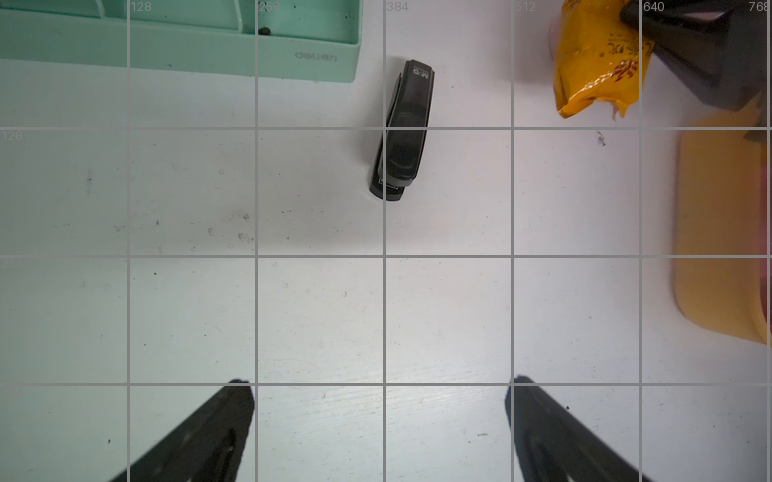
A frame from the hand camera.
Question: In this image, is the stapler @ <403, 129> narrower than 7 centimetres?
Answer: yes

